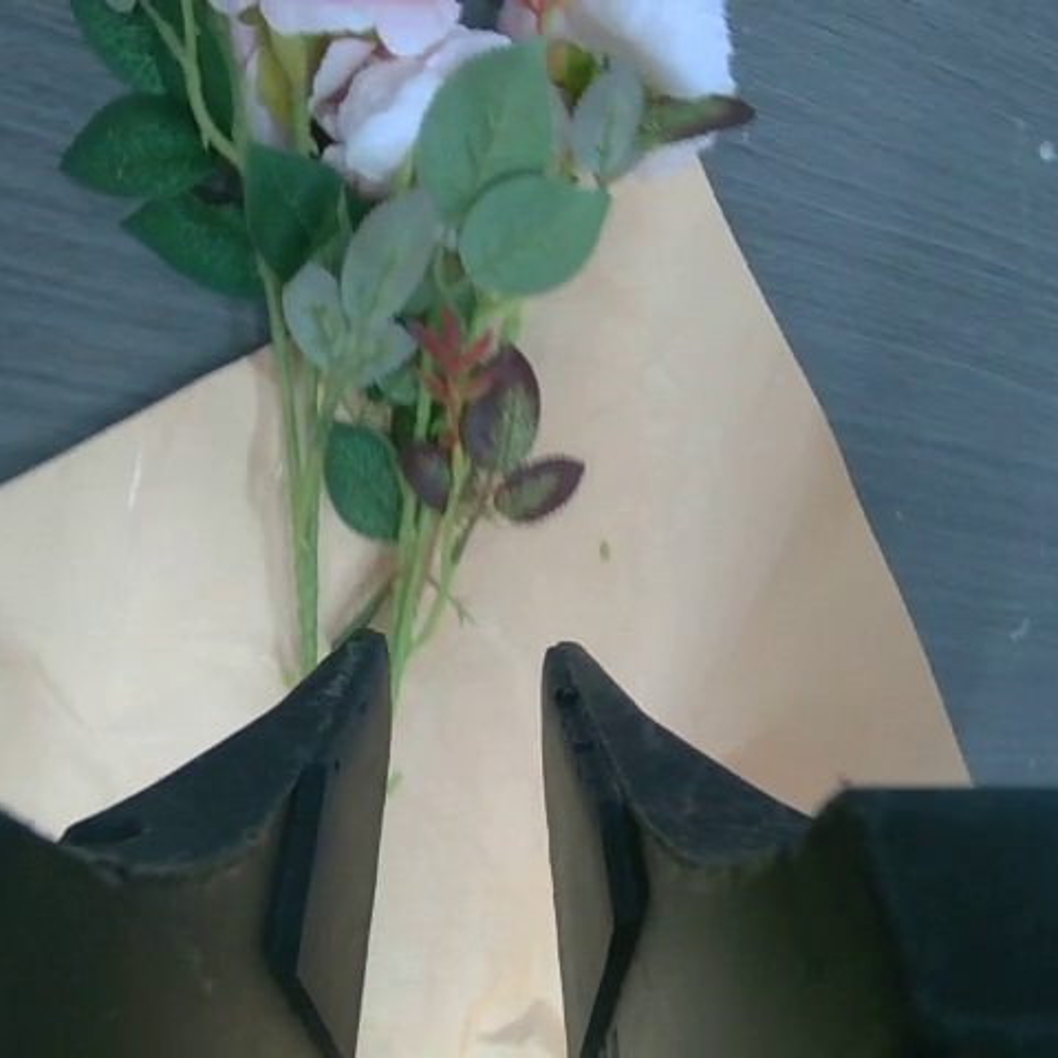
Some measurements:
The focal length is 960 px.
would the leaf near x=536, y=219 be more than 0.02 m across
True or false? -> true
